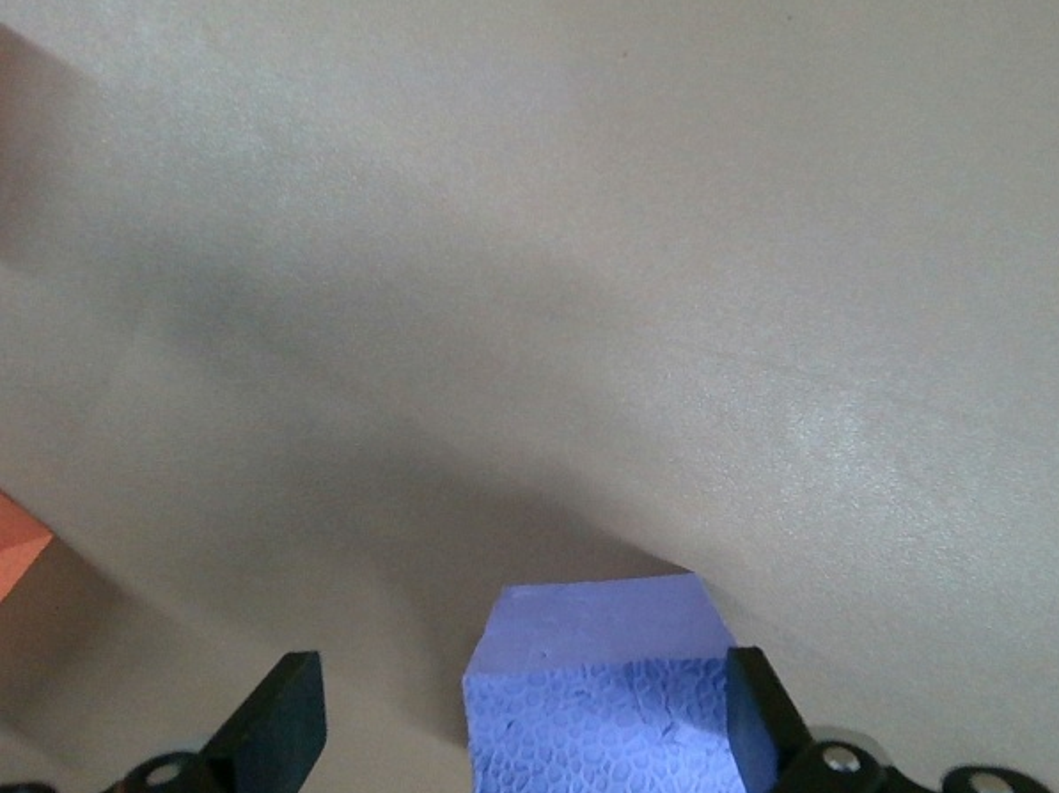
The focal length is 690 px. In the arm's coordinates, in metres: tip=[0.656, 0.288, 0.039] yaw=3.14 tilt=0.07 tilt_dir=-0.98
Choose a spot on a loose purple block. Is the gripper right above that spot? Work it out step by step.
Loose purple block: at (604, 701)
Where the gripper would land: (526, 660)
Gap right in the picture ≈ 0.019 m
Gap up in the picture ≈ -0.001 m
Picture right, in the arm's axes = (cos(yaw), sin(yaw)) = (cos(3.14), sin(3.14)) = (-1.000, 0.002)
Picture up, in the arm's axes = (-sin(yaw), cos(yaw)) = (-0.002, -1.000)
Move = gap right × picture right + gap up × picture up = 0.019 × (-1.000, 0.002) + (-0.001) × (-0.002, -1.000) = (-0.019, 0.001) m
New position = tip + move = (0.656, 0.288) + (-0.019, 0.001) = (0.637, 0.289) m
Distance to move = √((-0.019)² + 0.001²) = 0.019 m
Lined up (within 0.02 m)? 0.019 < 0.02, so yes
